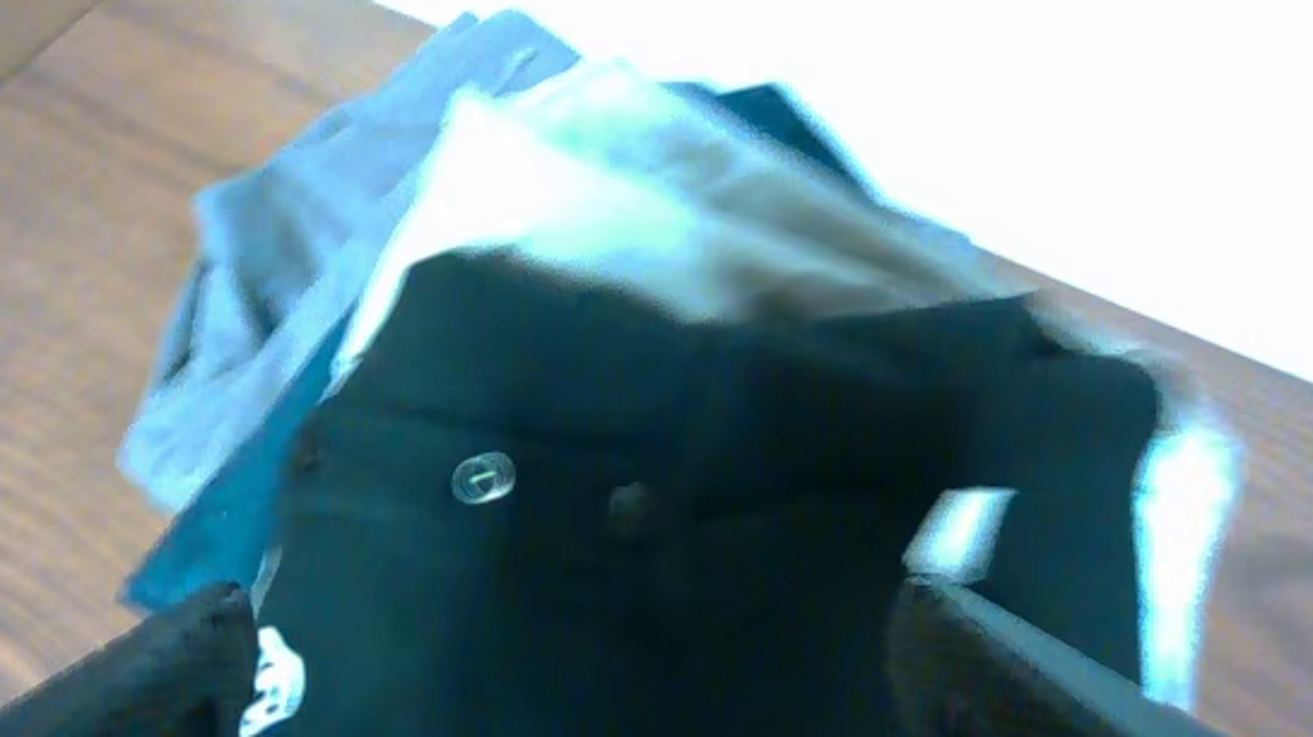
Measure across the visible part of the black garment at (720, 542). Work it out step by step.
Physical size ~ 22.4 cm
Edge pixels: (280, 507), (1135, 575)
Size in the image = sqrt((1135 - 280)**2 + (575 - 507)**2) = 858 px
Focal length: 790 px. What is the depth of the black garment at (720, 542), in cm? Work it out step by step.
Distance = focal length * physical size / size in the image = 790 * 22.4 / 858 = 20.6 cm
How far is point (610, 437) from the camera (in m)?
0.207
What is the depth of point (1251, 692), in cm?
27.9
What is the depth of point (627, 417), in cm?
20.8
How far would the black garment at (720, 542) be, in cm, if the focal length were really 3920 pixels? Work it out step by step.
Distance = focal length * physical size / size in the image = 3920 * 22.4 / 858 = 102.3 cm
